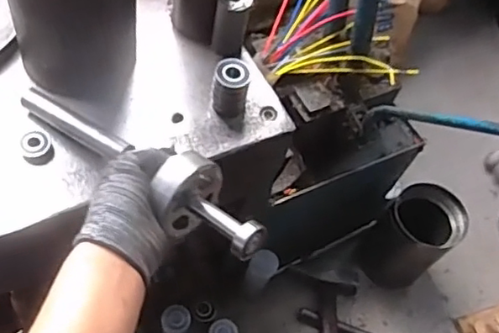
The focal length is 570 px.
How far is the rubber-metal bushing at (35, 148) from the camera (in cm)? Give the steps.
Edge pixels: (37, 130), (37, 165)
Physical span ~ 3.7 cm
Span in pixels = 165 - 130 = 35 px
Distance from the camera = focal length * physical span / span in pixels = 570 * 3.7 / 35 = 60.3 cm
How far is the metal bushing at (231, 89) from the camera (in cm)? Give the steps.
Edge pixels: (234, 58), (224, 120)
Physical span ~ 6.9 cm
Span in pixels = sqrt((234 - 224)**2 + (120 - 58)**2) = 63 px
Distance from the camera = focal length * physical span / span in pixels = 570 * 6.9 / 63 = 62.4 cm
